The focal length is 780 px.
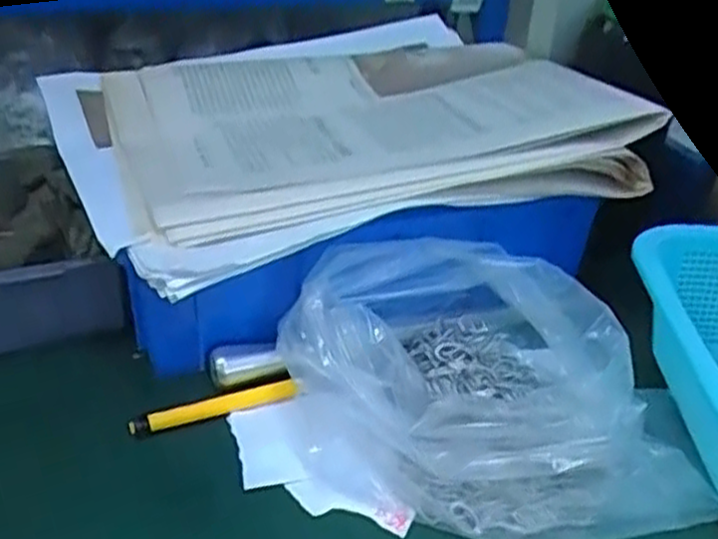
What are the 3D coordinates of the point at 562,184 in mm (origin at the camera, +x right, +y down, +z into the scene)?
(109, -46, 421)

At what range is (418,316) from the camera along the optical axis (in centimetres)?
42.4

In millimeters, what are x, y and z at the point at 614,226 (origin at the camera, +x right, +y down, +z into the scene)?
(158, -26, 481)

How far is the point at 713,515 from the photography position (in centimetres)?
36.1

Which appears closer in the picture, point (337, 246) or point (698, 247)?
point (337, 246)

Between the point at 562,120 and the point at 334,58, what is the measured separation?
0.17 meters

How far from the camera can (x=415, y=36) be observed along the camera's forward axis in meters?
0.56

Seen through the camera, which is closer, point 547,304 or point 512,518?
point 512,518

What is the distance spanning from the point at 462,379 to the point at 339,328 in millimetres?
71

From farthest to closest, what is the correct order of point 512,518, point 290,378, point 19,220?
point 19,220 > point 290,378 > point 512,518

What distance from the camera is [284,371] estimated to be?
40.0cm

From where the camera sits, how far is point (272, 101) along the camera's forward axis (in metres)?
0.46

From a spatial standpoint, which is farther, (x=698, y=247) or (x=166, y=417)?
(x=698, y=247)

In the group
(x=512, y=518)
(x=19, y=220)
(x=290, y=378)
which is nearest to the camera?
(x=512, y=518)

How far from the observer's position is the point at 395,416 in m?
0.36

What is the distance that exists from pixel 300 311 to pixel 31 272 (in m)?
0.15

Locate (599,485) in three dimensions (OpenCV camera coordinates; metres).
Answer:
(0.111, 0.099, 0.359)

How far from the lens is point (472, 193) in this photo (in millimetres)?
399

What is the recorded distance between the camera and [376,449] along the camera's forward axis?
1.178 ft

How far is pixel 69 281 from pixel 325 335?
161mm

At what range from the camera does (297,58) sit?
1.635ft

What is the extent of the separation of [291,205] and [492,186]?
10.8 cm

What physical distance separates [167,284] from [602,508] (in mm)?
218
